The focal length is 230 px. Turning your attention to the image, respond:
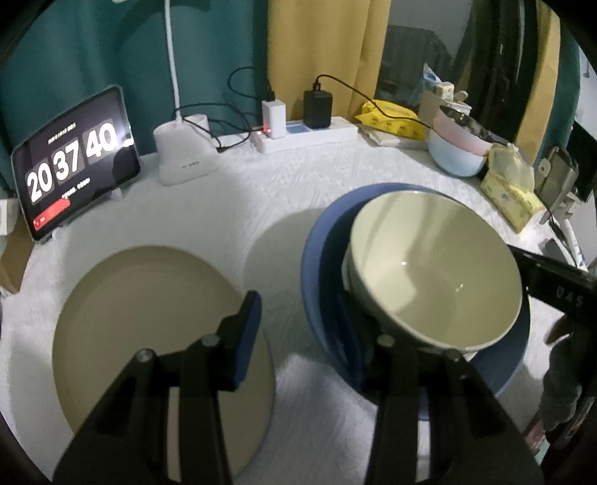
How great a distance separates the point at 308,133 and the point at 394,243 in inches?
10.61

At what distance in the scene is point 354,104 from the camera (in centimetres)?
40.0

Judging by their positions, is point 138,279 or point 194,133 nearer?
point 138,279

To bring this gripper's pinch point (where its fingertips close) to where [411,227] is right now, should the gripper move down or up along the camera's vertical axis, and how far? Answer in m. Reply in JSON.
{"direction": "up", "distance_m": 0.045}

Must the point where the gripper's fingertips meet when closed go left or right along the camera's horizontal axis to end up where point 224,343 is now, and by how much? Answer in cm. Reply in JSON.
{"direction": "left", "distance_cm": 2.7}

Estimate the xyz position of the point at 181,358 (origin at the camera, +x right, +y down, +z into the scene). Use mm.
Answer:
(-41, 42, 66)

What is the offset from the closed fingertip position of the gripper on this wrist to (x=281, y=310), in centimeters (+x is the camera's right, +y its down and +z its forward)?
(-1.3, 2.3, 5.3)

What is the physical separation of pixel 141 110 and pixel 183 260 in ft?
1.039

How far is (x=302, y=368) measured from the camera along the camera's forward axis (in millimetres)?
151

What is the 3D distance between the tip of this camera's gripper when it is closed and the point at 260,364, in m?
0.051

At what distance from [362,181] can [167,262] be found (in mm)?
263

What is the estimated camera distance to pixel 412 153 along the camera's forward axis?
14.77 inches

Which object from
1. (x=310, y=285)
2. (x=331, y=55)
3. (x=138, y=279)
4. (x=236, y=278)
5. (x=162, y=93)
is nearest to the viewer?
(x=310, y=285)

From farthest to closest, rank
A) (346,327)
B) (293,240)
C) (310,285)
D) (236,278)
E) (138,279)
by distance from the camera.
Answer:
(293,240) > (236,278) > (138,279) > (310,285) > (346,327)

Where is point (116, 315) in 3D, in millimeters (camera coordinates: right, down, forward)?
(-155, 64, 144)

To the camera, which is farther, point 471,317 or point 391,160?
point 391,160

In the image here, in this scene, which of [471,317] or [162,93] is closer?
[471,317]

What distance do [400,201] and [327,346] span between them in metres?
0.114

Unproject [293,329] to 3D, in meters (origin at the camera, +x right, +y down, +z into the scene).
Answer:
(-0.003, 0.070, 0.173)

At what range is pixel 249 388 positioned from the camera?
123mm

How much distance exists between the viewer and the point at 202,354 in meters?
0.068

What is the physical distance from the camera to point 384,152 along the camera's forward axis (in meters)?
0.371

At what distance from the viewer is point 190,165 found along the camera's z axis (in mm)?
311

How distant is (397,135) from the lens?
15.01 inches

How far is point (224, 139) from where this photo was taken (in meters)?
0.376

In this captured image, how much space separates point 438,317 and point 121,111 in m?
0.476
